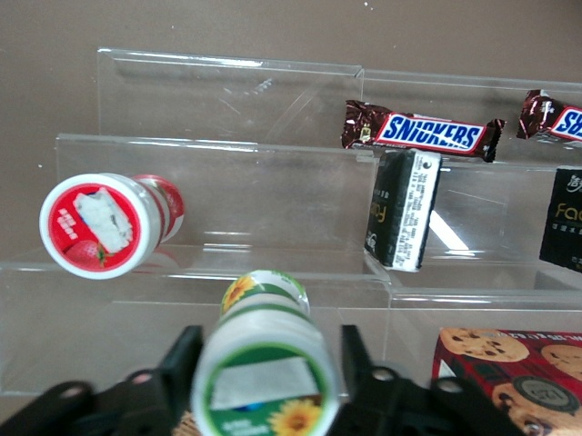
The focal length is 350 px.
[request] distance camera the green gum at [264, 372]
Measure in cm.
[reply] 11.9 cm
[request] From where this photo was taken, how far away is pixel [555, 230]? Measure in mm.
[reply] 264 mm
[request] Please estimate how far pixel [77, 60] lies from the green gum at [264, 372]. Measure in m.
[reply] 0.343 m
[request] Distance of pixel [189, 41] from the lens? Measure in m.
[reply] 0.326 m
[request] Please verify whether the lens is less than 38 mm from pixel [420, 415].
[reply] no
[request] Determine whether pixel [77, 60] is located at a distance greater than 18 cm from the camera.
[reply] yes
